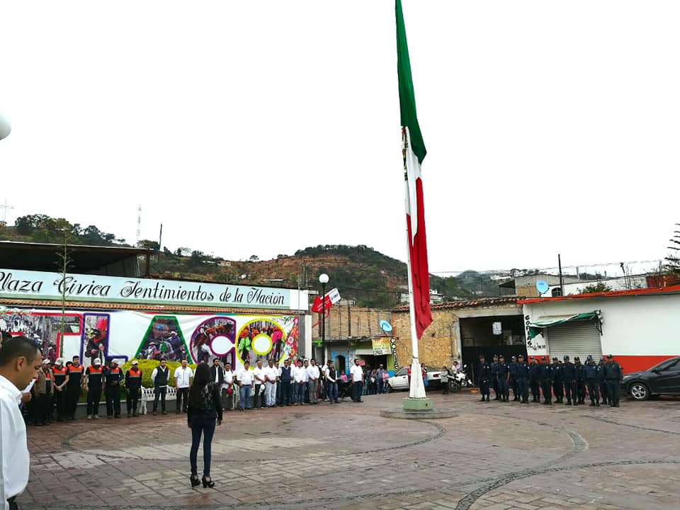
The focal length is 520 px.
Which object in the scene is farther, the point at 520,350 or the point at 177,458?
the point at 520,350

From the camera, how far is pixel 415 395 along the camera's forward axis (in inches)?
581

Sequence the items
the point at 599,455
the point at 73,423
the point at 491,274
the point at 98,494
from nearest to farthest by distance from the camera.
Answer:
1. the point at 98,494
2. the point at 599,455
3. the point at 73,423
4. the point at 491,274

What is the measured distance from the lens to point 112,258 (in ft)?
70.7

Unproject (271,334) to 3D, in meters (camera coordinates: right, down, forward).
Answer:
(-2.79, 3.26, 21.42)

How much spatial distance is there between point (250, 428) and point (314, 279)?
59.8m

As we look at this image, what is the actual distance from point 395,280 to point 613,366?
59.0 meters

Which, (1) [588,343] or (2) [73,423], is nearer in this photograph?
(2) [73,423]

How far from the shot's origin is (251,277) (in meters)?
64.4

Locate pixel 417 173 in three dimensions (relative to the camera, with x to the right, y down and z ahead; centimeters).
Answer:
(233, -243, 1573)

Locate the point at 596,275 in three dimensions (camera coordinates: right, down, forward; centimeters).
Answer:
(2159, 170, 4409)

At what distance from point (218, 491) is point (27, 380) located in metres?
4.25

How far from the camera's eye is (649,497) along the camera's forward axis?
19.0 feet

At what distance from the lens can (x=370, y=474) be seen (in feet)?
23.3

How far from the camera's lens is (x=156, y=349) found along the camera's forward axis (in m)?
18.4

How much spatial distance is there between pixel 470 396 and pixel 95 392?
14.9 m

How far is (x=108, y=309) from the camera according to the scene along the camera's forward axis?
695 inches

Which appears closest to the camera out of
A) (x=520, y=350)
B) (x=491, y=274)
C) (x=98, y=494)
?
(x=98, y=494)

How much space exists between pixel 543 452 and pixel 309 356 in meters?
14.6

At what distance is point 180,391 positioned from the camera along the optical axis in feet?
56.4

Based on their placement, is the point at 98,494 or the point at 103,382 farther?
the point at 103,382

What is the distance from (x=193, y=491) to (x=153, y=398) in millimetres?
12143

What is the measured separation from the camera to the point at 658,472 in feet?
23.1
